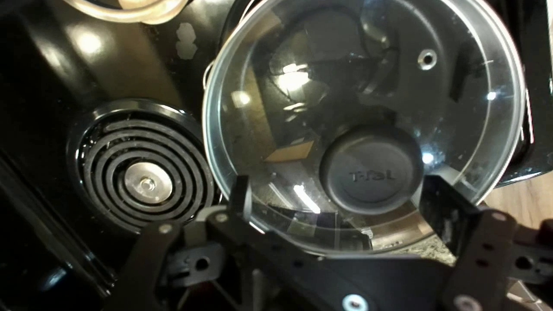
| grip width for the round black knob at (372,170) | 5.1 cm. |
